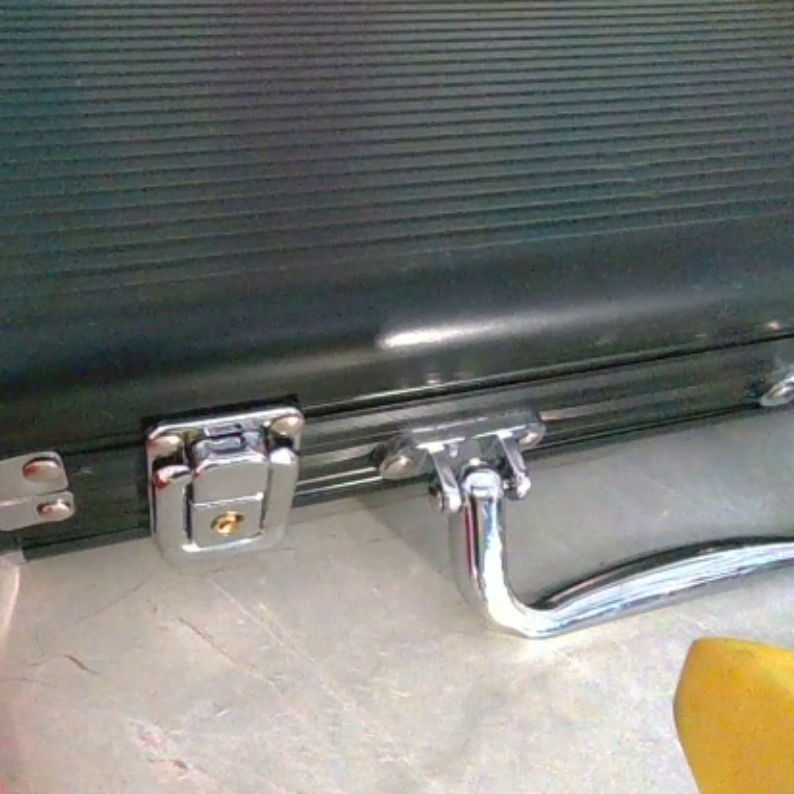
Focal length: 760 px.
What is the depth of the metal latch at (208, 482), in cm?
13.4
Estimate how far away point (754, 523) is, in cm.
17.9
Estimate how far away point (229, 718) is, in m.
0.142
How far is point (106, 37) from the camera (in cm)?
16.3
